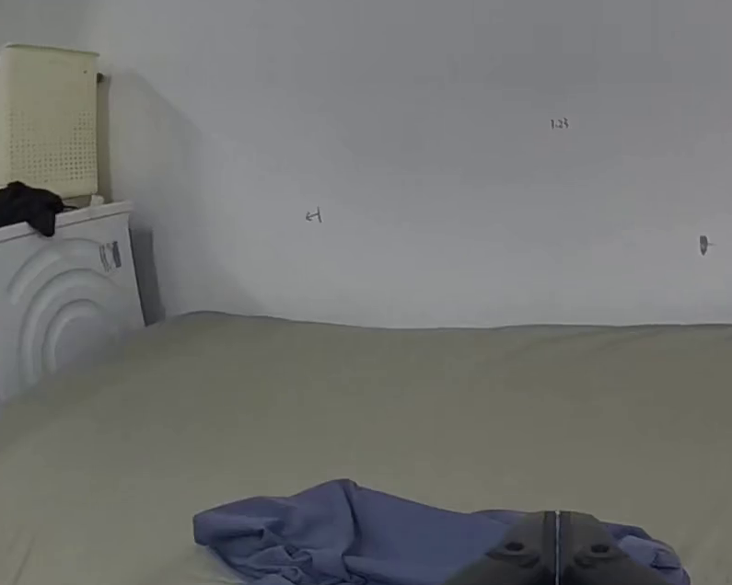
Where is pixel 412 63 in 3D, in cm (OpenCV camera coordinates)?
(8.5, -55.0, 119.9)

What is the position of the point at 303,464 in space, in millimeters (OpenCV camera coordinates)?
(-92, 221, 681)

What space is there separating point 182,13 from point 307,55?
1.679ft

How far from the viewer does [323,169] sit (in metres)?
1.359

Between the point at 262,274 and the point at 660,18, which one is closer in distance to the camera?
the point at 660,18

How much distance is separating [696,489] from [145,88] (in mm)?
1778

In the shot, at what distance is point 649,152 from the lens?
1015 millimetres

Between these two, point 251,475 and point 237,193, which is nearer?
point 251,475

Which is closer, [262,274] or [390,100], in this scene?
[390,100]

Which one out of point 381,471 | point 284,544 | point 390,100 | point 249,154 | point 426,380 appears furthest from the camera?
point 249,154

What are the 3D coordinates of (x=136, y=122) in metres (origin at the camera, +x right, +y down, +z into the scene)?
(-0.784, -0.525, 1.612)

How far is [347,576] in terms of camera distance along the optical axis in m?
0.440

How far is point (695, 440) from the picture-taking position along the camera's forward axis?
0.558 m

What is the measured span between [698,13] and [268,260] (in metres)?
1.270

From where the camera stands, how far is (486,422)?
2.353ft

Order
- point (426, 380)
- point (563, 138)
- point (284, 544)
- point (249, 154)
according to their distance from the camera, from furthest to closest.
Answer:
point (249, 154) > point (563, 138) > point (426, 380) > point (284, 544)

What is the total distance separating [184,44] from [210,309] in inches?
31.32

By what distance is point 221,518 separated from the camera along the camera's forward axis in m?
0.513

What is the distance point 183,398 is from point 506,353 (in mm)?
618

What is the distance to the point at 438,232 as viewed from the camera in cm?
126.4

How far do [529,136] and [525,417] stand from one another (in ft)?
2.273

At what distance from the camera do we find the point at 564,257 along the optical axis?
1.149 metres

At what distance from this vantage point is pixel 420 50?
1.184m
